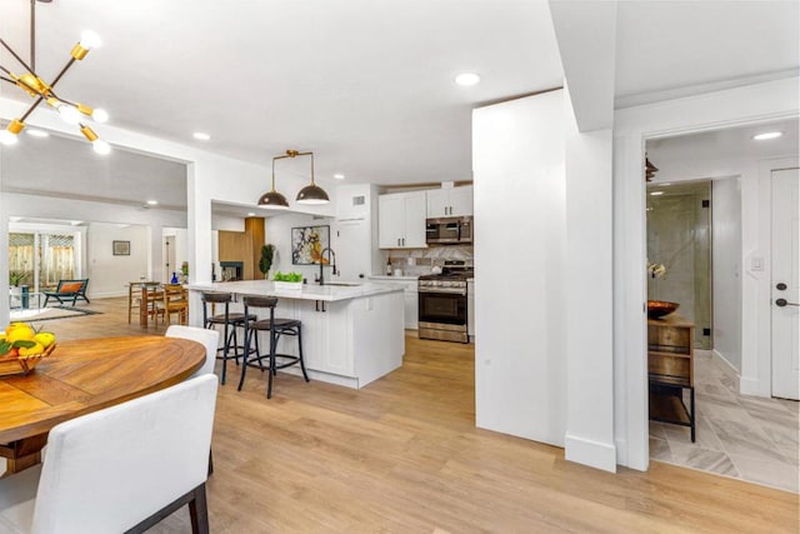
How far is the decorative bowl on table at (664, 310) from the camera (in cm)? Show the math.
Endpoints: (646, 304), (679, 306)
Actual size ≈ 24.2 cm
Size in pixels = √((679 − 646)² + (306 − 304)²) = 33 px
Focal length ≈ 370 px
Depth = focal length × actual size ÷ size in pixels = 370 × 24.2 ÷ 33 = 271.3 cm
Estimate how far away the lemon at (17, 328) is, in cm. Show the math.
Endpoints: (5, 330), (30, 327)
Actual size ≈ 11.1 cm
Size in pixels = √((30 − 5)² + (330 − 327)²) = 25 px
Depth = focal length × actual size ÷ size in pixels = 370 × 11.1 ÷ 25 = 164.3 cm
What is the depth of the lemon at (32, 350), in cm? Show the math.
Endpoints: (20, 355), (43, 345)
Actual size ≈ 10.9 cm
Size in pixels = √((43 − 20)² + (355 − 345)²) = 25 px
Depth = focal length × actual size ÷ size in pixels = 370 × 10.9 ÷ 25 = 161.3 cm
